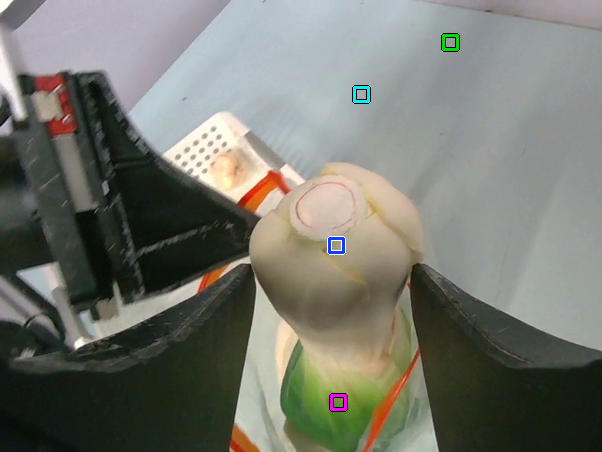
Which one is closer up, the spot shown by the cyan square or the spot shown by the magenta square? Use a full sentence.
Comparing how far the spot shown by the cyan square and the spot shown by the magenta square are from the camera, the nearer is the spot shown by the magenta square.
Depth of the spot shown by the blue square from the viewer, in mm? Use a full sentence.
The z-distance from the camera to the spot shown by the blue square is 129 mm.
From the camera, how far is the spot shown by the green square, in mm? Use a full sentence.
The camera is separated from the spot shown by the green square by 602 mm.
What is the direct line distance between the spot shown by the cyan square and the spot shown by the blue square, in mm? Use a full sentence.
The Euclidean distance from the spot shown by the cyan square to the spot shown by the blue square measures 522 mm.
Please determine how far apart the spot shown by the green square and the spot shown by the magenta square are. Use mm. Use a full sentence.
In the real scene, the spot shown by the green square and the spot shown by the magenta square are separated by 588 mm, point to point.
